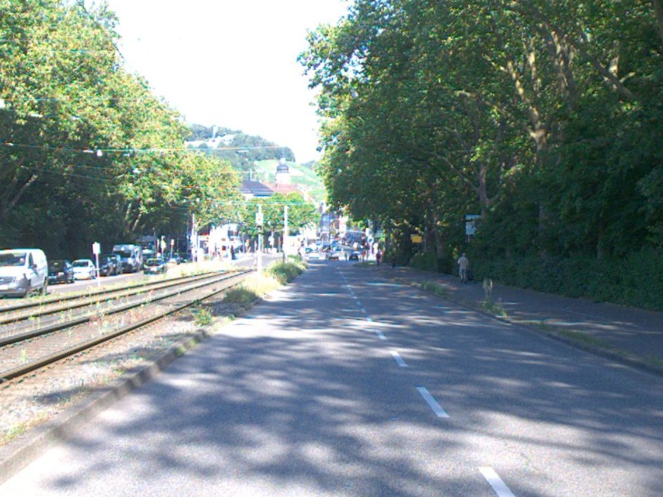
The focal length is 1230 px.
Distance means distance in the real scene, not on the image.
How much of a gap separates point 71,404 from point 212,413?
143 cm

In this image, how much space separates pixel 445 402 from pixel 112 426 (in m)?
4.06

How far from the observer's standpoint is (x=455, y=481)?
877 centimetres

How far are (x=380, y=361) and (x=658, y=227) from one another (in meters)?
17.2

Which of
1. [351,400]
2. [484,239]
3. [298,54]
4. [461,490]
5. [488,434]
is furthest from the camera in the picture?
[484,239]

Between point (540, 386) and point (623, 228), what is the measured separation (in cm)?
2350

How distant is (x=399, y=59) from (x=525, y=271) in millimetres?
10632

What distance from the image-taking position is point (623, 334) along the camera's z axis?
24.9 metres

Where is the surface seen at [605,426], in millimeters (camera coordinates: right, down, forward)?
(2662, 1653, 11917)

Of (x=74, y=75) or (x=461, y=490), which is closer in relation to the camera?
(x=461, y=490)

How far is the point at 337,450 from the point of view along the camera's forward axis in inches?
400

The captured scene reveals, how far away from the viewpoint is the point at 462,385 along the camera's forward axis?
1577 centimetres

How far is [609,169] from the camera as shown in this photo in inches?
1403

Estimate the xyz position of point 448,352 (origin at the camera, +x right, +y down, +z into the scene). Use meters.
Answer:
(2.06, 1.73, 21.45)

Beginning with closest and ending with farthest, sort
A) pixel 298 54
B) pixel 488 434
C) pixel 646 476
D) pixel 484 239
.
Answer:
pixel 646 476 → pixel 488 434 → pixel 298 54 → pixel 484 239

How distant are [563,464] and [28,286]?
42.1 meters

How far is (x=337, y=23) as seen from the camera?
2234 inches

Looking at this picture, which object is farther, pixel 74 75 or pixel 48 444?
pixel 74 75

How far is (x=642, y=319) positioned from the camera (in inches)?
1179

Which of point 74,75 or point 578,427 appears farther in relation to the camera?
point 74,75

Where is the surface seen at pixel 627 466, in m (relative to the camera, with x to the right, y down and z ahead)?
(2.31, 1.62, 9.54)

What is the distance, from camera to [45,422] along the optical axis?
1036cm

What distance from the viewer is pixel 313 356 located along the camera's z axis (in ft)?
65.7
